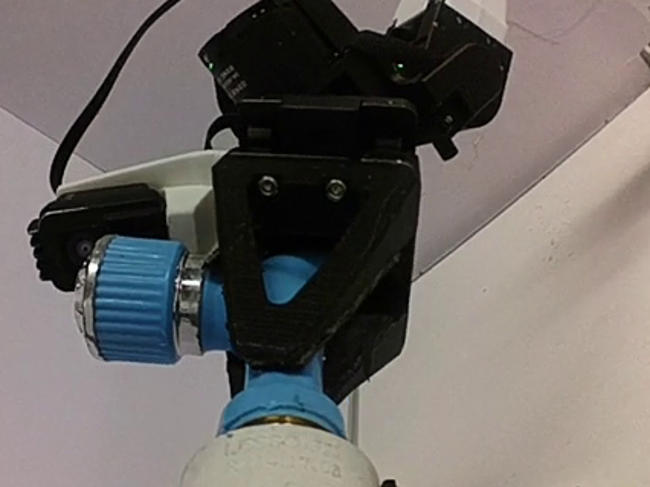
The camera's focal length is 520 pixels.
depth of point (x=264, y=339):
11.3 centimetres.
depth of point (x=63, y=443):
54.5 centimetres.
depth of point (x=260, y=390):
10.3 centimetres.
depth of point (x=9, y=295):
60.7 centimetres.
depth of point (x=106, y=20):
68.1 centimetres.
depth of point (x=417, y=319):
85.2 centimetres.
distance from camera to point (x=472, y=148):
79.1 centimetres.
